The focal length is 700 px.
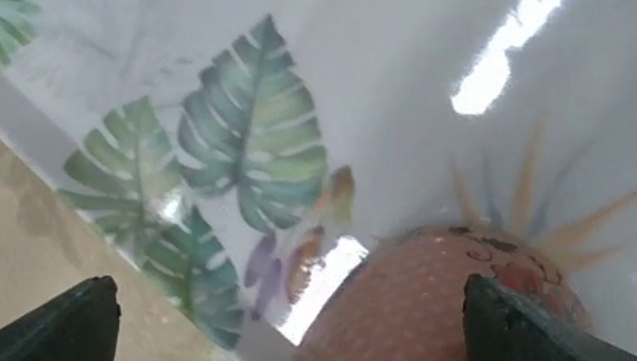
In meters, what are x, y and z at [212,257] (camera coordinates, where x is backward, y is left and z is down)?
(-0.247, 0.038, 0.027)

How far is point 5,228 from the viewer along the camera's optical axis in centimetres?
28.3

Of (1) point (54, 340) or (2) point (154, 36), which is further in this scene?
(2) point (154, 36)

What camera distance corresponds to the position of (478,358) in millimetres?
138

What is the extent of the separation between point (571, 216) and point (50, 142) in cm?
18.2

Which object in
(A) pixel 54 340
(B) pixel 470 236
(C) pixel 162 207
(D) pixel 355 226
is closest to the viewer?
(A) pixel 54 340

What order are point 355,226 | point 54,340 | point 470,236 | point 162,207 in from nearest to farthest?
point 54,340 → point 470,236 → point 355,226 → point 162,207

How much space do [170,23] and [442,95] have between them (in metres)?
0.096

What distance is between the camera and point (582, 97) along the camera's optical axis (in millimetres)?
203

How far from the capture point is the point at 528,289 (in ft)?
0.580

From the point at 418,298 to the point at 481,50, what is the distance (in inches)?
3.31

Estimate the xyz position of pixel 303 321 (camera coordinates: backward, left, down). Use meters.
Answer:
(-0.239, 0.005, 0.049)

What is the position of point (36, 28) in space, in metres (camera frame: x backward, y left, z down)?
(-0.259, 0.105, -0.057)

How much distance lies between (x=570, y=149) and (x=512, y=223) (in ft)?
0.090

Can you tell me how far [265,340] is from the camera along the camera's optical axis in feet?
0.788

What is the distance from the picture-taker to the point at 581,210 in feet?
0.680

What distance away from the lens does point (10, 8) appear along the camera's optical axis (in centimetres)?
26.1

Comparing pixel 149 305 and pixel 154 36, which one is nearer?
pixel 154 36

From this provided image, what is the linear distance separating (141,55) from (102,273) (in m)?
0.087

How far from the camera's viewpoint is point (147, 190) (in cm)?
25.3

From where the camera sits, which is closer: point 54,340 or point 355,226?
point 54,340

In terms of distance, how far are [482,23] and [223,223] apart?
0.108 m

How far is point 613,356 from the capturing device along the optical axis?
0.101 m
